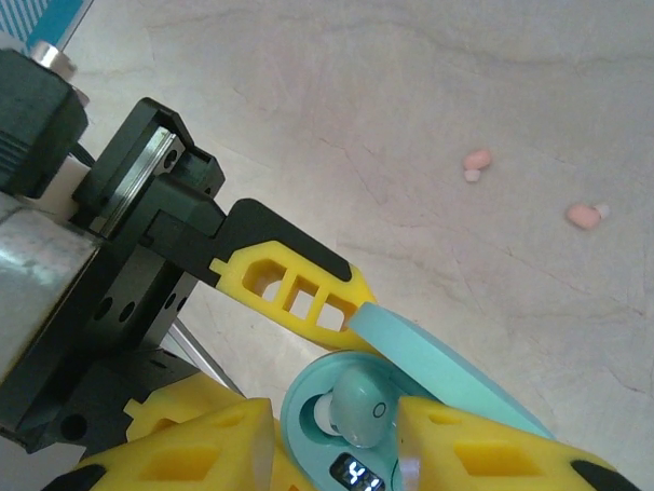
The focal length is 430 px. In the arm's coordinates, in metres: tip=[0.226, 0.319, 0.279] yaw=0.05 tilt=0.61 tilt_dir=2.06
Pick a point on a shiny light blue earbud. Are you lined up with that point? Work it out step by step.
Shiny light blue earbud: at (365, 398)
Where the gripper would land if lowered straight down: (353, 401)
Error right in the image: about 0.003 m
Error up in the image: about 0.001 m
Image right, in the arm's axes = (cos(yaw), sin(yaw)) = (cos(0.05), sin(0.05)) = (0.999, 0.050)
Image up, in the arm's axes = (-sin(yaw), cos(yaw)) = (-0.050, 0.999)
Move = error right * image right + error up * image up = 0.003 * (0.999, 0.050) + 0.001 * (-0.050, 0.999) = (0.003, 0.001) m
Target = tip + move = (0.226, 0.319) + (0.003, 0.001) = (0.229, 0.320) m
Distance to move = sqrt(0.003^2 + 0.001^2) = 0.003 m
Lined up (within 0.02 m)? 0.003 < 0.02, so yes
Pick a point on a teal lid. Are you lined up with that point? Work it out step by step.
Teal lid: at (444, 372)
Where the gripper would land if lowered straight down: (353, 401)
Error right in the image: about 0.024 m
Error up in the image: about 0.011 m
Image right, in the arm's axes = (cos(yaw), sin(yaw)) = (cos(0.05), sin(0.05)) = (0.999, 0.050)
Image up, in the arm's axes = (-sin(yaw), cos(yaw)) = (-0.050, 0.999)
Move = error right * image right + error up * image up = 0.024 * (0.999, 0.050) + 0.011 * (-0.050, 0.999) = (0.023, 0.012) m
Target = tip + move = (0.226, 0.319) + (0.023, 0.012) = (0.249, 0.331) m
Distance to move = sqrt(0.023^2 + 0.012^2) = 0.026 m
Lined up (within 0.02 m)? 0.026 >= 0.02, so no
